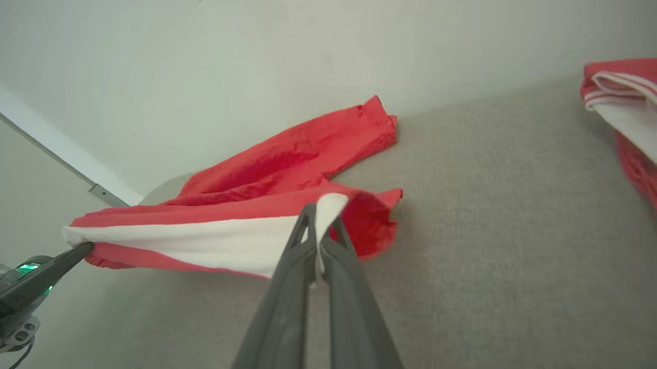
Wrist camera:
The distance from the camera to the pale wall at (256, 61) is 0.472 metres.
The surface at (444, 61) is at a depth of 0.375 metres.
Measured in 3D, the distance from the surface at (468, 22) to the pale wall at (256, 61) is 0.355 metres.
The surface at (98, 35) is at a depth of 0.545 metres.
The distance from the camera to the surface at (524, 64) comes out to 0.344 metres.
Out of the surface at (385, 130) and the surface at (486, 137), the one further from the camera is the surface at (385, 130).
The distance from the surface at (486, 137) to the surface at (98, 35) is 0.818 metres.
